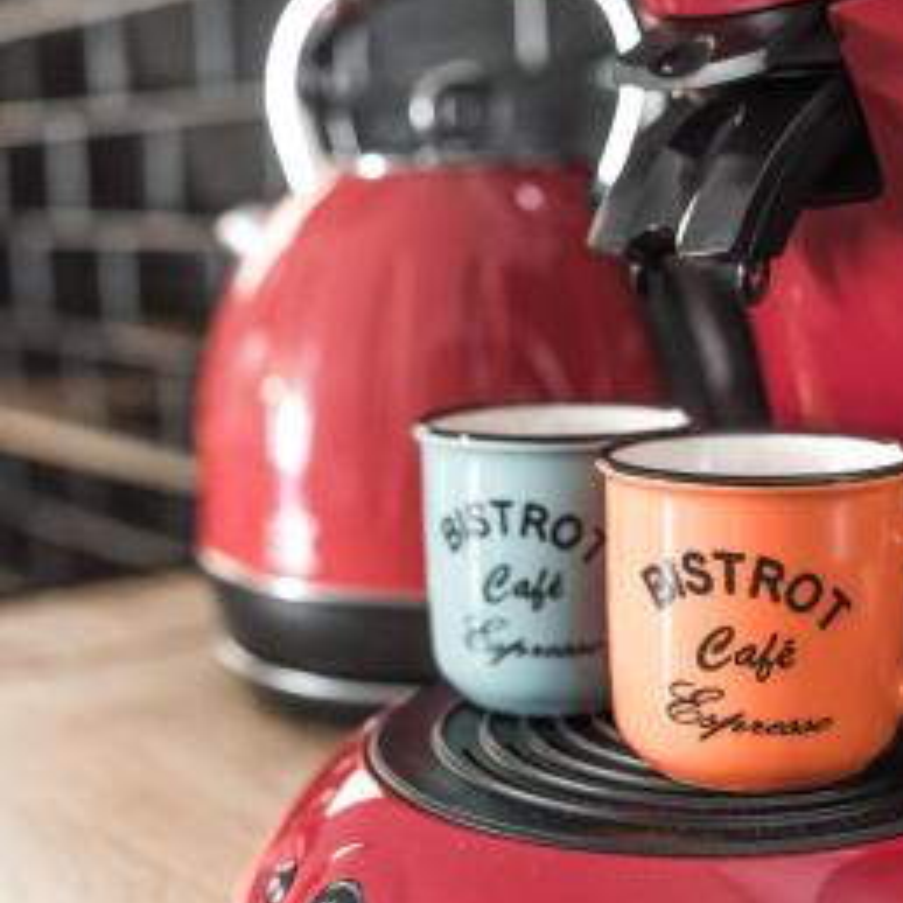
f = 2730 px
Query: Looking at this photo, what's the depth of the machine drip tray at (x=659, y=806)?
Result: 591 millimeters
